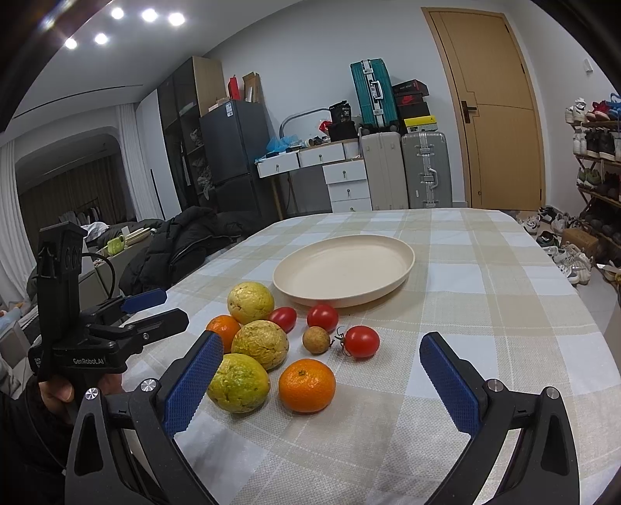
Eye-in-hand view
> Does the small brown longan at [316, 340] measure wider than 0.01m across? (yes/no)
yes
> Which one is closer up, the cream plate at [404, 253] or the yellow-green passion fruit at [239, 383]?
the yellow-green passion fruit
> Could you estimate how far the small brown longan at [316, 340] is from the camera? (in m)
about 0.213m
